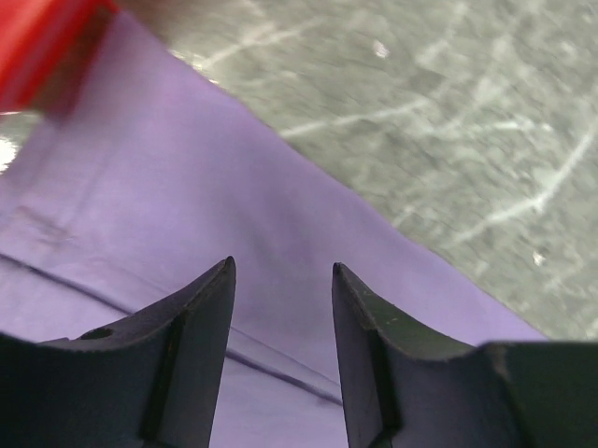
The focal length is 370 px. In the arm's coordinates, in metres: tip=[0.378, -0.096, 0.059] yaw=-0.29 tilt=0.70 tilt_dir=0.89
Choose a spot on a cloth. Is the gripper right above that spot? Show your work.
Cloth: pixel (152, 177)
Where the gripper would land: (260, 240)
Gap right in the image: about -0.051 m
Gap up in the image: about 0.034 m
Image right, in the arm's axes = (cos(yaw), sin(yaw)) = (cos(-0.29), sin(-0.29)) = (0.958, -0.286)
Image up, in the arm's axes = (-sin(yaw), cos(yaw)) = (0.286, 0.958)
Move = gap right * image right + gap up * image up = -0.051 * (0.958, -0.286) + 0.034 * (0.286, 0.958) = (-0.039, 0.047) m
Goal = tip + move = (0.378, -0.096) + (-0.039, 0.047) = (0.339, -0.049) m
Length of the move = sqrt((-0.039)^2 + 0.047^2) = 0.061 m
Lined up (within 0.02 m)? 0.061 >= 0.02, so no
